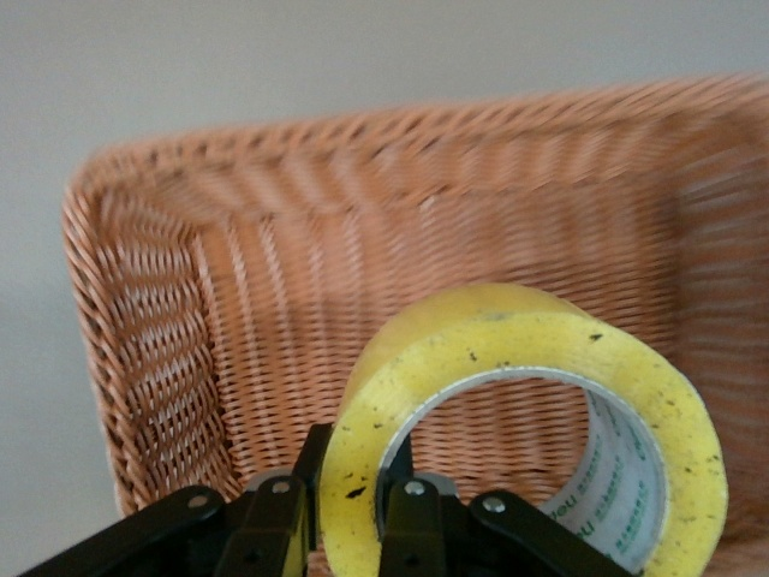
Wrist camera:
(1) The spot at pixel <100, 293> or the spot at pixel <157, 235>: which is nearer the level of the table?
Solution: The spot at pixel <157, 235>
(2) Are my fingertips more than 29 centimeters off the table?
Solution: No
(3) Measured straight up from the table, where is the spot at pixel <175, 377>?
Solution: 3.2 centimeters
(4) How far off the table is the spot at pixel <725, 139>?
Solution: 4.6 centimeters
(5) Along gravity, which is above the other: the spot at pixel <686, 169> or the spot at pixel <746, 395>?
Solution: The spot at pixel <746, 395>
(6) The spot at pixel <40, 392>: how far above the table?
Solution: 0.0 centimeters
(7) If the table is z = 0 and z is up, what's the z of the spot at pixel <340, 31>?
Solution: 0.0 centimeters
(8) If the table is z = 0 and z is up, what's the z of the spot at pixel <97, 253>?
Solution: 6.0 centimeters
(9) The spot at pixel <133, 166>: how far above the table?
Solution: 6.1 centimeters
